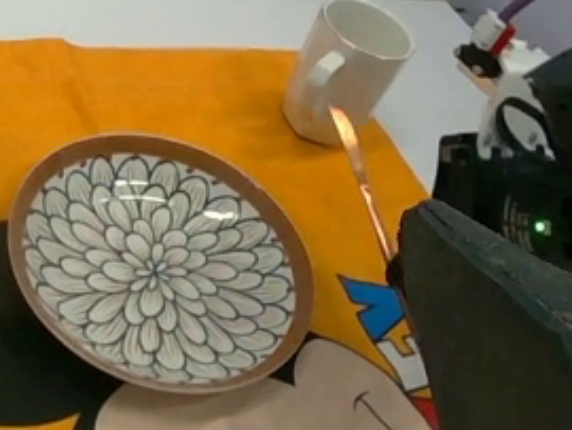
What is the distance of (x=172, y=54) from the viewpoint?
2.391 feet

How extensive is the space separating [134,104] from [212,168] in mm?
102

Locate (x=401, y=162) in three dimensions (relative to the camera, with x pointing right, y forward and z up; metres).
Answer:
(0.103, 0.763, 0.049)

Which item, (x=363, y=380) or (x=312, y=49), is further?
(x=312, y=49)

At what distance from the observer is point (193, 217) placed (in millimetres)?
596

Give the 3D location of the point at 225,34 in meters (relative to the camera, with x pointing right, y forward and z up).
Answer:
(-0.059, 0.792, 0.175)

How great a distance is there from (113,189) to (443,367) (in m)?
0.471

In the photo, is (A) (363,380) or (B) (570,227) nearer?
(B) (570,227)

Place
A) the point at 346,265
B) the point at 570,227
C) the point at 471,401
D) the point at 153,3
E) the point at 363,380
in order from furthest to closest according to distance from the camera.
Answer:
the point at 153,3
the point at 346,265
the point at 363,380
the point at 570,227
the point at 471,401

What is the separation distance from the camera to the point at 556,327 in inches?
3.62

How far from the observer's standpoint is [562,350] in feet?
0.295

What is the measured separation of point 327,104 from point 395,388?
0.773 feet

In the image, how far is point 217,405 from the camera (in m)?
0.515

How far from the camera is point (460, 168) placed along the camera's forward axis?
47.8cm

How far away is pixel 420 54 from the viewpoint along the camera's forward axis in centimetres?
92.1

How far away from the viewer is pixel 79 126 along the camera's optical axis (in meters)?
0.617

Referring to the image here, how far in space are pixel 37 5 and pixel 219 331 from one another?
353mm

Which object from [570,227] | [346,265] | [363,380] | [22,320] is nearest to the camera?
[570,227]

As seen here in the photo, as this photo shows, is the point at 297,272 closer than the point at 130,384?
No

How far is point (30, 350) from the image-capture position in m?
0.483

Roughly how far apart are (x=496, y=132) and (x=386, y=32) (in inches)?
9.84

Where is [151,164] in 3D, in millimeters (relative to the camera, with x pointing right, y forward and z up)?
(-98, 599, 37)

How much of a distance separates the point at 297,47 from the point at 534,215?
1.408 ft
